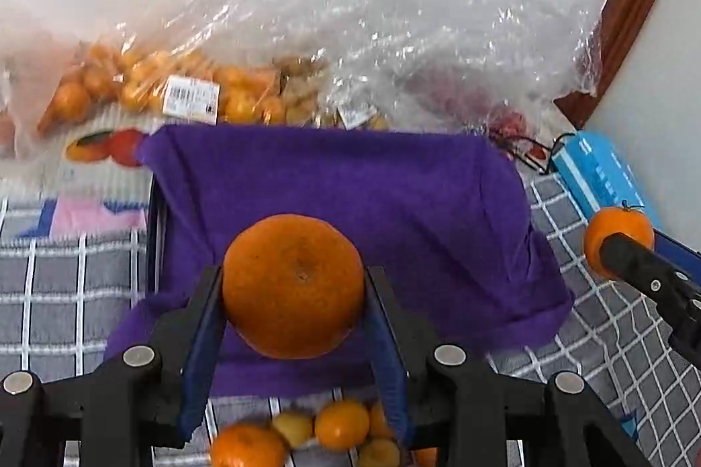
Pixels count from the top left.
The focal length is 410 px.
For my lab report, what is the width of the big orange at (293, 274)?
4 centimetres.
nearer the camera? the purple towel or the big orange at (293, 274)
The big orange.
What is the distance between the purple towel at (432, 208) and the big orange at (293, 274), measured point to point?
29 centimetres.
